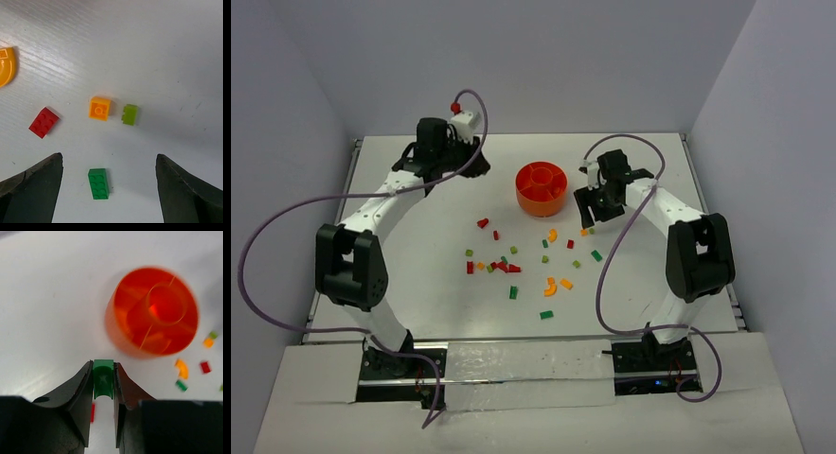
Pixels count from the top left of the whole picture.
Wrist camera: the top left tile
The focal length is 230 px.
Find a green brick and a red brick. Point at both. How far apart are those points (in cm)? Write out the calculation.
Green brick: pixel (99, 183), depth ≈ 22.4 cm
Red brick: pixel (44, 121), depth ≈ 20.4 cm
Difference in the image plane ≈ 7.6 cm
Depth difference = 22.4 - 20.4 = 2.0 cm
Total distance = √(difference in the image plane² + depth difference²) = √(7.6² + 2.0²) = 7.9 cm
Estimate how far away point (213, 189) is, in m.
0.088
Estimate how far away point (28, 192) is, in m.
0.094
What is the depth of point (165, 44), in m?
0.172
